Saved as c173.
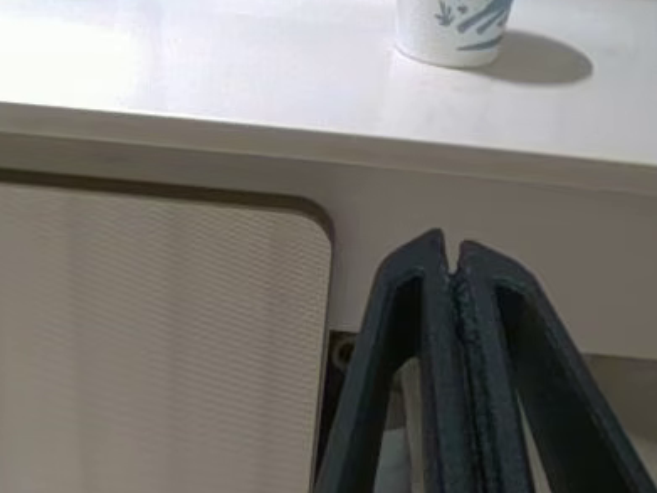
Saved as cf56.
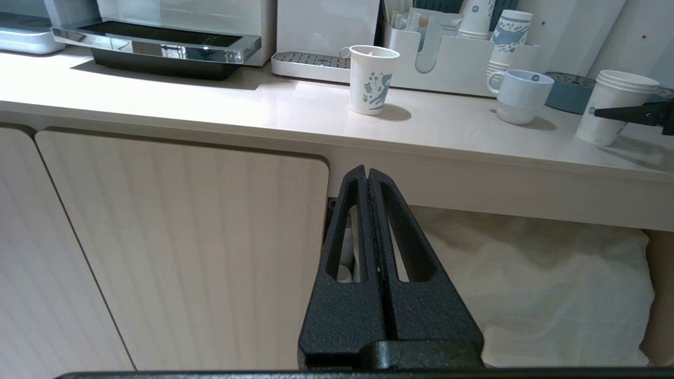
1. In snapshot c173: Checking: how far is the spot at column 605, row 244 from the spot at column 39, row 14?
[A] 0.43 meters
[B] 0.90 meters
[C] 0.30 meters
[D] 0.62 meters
C
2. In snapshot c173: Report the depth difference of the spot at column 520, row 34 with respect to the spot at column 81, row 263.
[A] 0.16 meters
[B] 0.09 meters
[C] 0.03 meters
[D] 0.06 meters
B
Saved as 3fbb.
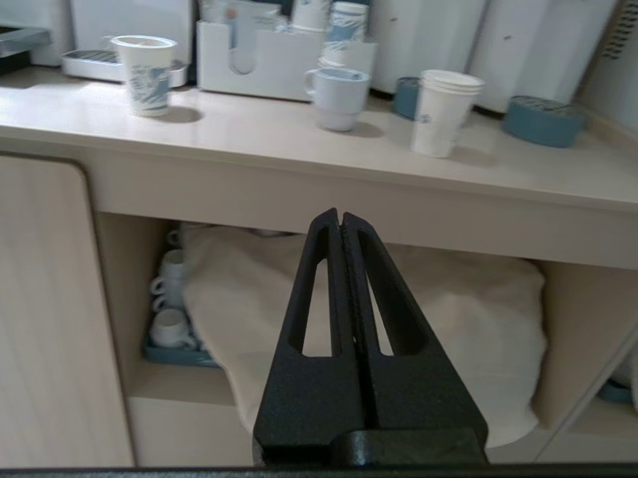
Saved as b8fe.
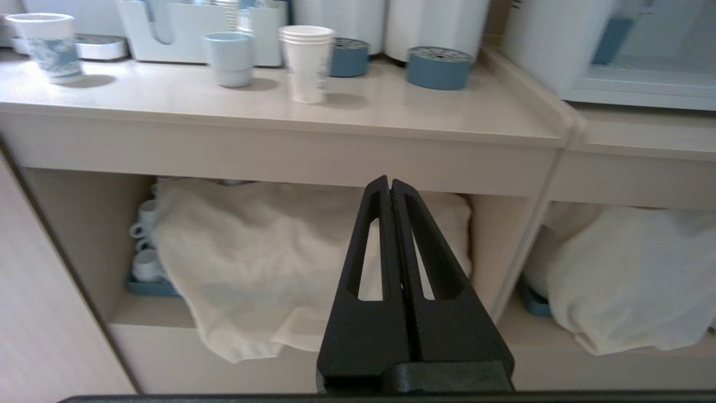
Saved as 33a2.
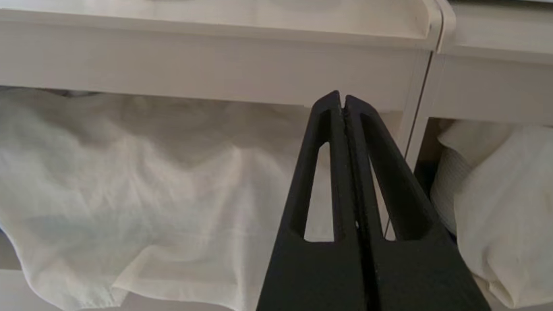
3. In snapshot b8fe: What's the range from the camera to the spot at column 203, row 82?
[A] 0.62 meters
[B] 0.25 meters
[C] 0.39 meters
A
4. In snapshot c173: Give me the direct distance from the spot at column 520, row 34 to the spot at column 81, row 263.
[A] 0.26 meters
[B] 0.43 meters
A
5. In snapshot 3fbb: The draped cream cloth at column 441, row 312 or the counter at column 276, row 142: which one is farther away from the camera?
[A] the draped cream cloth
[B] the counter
A
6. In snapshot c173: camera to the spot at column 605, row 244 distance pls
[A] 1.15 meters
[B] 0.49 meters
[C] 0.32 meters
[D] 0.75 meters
B
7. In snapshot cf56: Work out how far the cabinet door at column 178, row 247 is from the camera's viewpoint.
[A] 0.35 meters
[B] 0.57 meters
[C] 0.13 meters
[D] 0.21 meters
B
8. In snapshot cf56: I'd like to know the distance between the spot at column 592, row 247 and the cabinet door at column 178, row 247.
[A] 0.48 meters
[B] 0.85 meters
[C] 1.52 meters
B
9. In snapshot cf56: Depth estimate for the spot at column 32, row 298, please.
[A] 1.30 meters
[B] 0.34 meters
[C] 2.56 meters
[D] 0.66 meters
D
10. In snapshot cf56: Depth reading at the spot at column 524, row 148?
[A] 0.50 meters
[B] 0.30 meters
A
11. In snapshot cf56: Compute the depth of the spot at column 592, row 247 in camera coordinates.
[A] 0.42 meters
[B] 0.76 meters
B
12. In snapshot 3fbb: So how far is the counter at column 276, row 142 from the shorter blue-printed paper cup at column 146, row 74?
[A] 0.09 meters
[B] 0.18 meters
B
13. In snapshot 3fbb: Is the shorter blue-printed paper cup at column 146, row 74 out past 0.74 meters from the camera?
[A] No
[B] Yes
A
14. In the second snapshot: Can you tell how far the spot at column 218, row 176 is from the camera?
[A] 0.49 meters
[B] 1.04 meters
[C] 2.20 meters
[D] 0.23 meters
A
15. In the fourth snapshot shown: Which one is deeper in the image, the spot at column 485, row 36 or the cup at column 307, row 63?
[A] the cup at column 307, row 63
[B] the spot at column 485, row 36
B
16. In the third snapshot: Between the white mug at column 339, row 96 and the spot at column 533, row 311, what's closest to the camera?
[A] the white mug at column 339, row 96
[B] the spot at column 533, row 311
A
